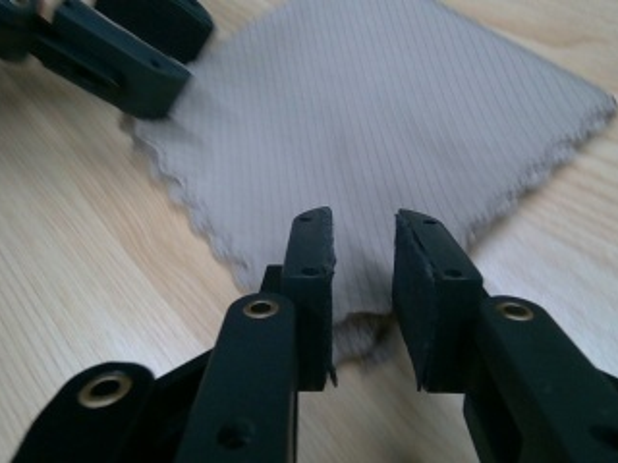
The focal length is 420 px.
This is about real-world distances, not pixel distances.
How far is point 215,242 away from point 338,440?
0.227 ft

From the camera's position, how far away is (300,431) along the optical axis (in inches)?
4.16

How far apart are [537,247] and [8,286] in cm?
16.7

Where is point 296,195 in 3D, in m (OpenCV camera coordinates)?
(-0.004, -0.011, 0.131)

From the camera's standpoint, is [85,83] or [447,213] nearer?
[447,213]

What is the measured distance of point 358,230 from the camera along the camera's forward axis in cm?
11.8

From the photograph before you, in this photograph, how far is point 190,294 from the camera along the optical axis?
0.423 feet

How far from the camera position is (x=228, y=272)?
12.9cm

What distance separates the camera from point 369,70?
159mm

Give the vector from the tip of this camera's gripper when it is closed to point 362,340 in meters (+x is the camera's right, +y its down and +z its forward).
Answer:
(0.000, 0.021, 0.000)

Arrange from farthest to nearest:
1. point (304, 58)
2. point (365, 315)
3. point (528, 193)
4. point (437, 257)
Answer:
point (304, 58)
point (528, 193)
point (365, 315)
point (437, 257)

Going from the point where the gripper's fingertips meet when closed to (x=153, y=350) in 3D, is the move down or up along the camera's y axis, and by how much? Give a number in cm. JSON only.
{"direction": "down", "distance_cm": 2.6}

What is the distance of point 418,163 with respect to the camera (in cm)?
13.6

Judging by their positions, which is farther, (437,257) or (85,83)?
(85,83)

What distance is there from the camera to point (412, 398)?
10.5cm

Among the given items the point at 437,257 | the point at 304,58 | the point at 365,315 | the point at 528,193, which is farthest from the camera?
the point at 304,58

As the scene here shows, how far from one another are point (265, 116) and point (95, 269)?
0.08 m

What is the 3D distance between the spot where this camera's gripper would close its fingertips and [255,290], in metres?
0.03

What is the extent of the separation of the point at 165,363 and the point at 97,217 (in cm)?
6.2

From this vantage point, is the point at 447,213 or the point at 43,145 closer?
the point at 447,213

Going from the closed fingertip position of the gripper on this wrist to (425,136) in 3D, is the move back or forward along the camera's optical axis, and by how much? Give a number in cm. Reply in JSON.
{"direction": "forward", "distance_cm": 2.8}

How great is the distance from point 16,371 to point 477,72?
0.18 meters

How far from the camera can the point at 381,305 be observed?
103 millimetres

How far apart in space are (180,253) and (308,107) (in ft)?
0.23

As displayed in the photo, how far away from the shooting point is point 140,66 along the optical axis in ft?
0.44

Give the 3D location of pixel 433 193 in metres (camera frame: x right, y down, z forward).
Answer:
(0.037, -0.011, 0.122)

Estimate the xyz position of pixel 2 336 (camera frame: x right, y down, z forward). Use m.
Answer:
(-0.094, 0.032, 0.133)
